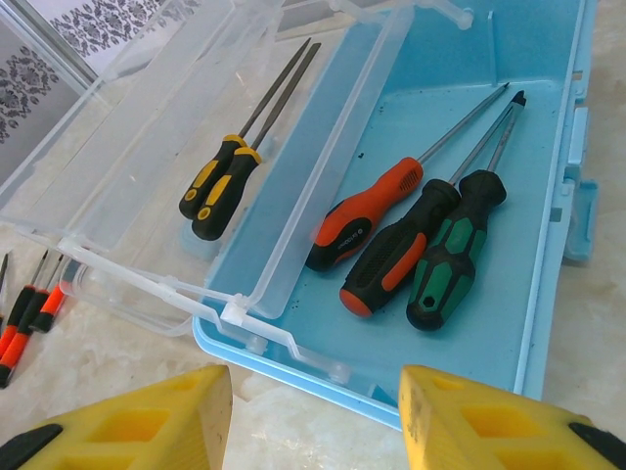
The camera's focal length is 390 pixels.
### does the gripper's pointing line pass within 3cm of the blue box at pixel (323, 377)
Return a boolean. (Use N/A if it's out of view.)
false

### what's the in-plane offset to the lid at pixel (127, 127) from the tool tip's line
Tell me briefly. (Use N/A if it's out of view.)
11.2cm to the left and 3.2cm up, then it's aligned.

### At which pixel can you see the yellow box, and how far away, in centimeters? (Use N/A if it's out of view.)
N/A

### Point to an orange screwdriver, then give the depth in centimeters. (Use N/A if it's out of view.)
(367, 213), 24.7cm

